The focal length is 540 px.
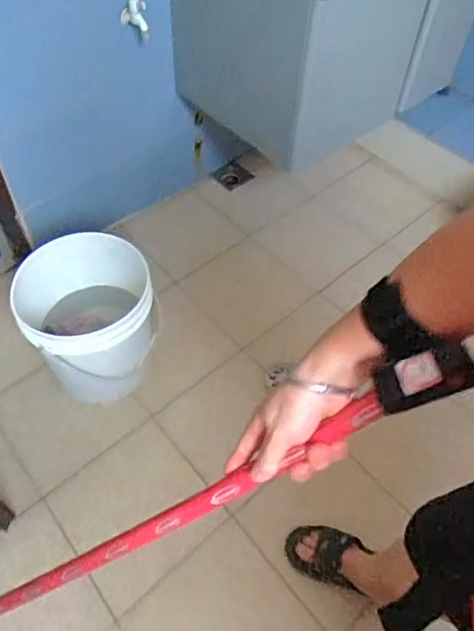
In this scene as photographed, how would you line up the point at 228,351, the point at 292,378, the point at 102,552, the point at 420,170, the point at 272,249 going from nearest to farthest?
the point at 292,378
the point at 102,552
the point at 228,351
the point at 272,249
the point at 420,170

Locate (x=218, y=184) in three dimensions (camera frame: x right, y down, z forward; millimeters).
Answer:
(-66, -485, 1950)

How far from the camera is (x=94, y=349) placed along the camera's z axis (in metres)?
1.165

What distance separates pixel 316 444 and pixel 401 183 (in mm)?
1642

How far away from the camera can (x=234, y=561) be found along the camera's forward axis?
1.193 m

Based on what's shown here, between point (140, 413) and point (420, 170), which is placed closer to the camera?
point (140, 413)

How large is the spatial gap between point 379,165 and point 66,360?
128.5 centimetres

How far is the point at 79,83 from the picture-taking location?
1.660 meters

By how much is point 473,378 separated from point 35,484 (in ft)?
3.788

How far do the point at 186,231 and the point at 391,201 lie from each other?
75.7 cm

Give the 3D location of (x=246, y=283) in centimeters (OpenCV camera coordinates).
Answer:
(2.8, -10.3, 164.0)

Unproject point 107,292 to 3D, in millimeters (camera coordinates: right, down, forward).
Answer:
(-330, -63, 1375)

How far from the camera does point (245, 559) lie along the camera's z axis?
3.920ft

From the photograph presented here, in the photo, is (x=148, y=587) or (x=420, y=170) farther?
(x=420, y=170)

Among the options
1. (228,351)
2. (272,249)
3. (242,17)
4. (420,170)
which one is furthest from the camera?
(420,170)

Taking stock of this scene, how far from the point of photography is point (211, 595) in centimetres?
117.0

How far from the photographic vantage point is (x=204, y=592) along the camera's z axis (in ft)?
3.844

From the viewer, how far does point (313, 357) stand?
444 millimetres

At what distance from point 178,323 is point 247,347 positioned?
20.2 centimetres

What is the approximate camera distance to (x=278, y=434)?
473 mm

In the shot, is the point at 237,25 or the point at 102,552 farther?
the point at 237,25

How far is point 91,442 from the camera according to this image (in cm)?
136.4

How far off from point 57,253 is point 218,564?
0.764 metres
